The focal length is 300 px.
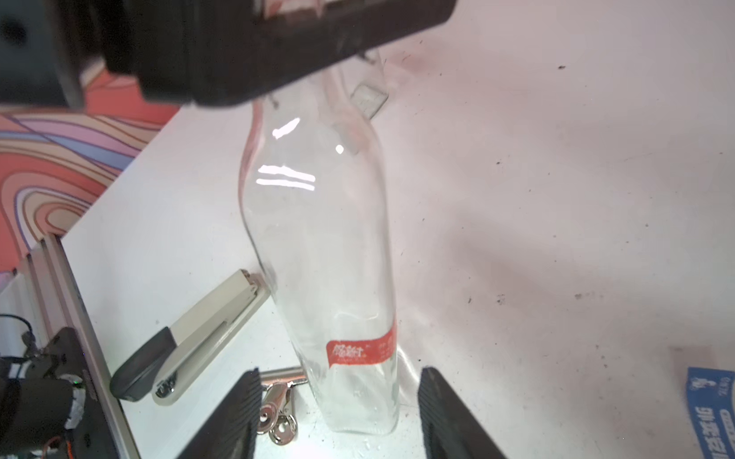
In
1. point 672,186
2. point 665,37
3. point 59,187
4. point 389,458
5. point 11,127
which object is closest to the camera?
point 389,458

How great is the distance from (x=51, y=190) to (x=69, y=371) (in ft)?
0.989

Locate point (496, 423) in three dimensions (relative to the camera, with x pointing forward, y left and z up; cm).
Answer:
(23.0, -9.1, -12.9)

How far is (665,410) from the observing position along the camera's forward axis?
0.700ft

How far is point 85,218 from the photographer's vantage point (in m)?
0.454

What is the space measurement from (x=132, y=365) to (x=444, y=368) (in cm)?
27.0

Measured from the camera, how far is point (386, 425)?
238 millimetres

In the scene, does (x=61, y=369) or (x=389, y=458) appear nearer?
(x=389, y=458)

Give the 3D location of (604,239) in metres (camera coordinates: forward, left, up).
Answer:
(0.260, -0.190, -0.007)

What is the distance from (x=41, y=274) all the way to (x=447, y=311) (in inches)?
23.38

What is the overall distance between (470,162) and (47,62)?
1.044ft

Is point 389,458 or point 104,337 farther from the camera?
point 104,337

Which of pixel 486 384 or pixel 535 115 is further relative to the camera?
pixel 535 115

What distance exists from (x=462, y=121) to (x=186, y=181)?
38.4cm

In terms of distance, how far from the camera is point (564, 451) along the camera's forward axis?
0.710ft

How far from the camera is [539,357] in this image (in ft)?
0.785

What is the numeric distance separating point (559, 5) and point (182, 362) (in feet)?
1.831

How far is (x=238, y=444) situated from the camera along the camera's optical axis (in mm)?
77

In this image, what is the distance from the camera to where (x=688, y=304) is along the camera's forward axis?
9.13 inches

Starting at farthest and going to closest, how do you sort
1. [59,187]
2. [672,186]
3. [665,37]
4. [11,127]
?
[59,187] > [11,127] > [665,37] > [672,186]

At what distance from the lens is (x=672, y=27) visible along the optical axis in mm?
319

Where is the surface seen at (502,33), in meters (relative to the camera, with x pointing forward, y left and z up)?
(0.374, -0.164, 0.225)

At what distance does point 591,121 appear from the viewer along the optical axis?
30.1cm
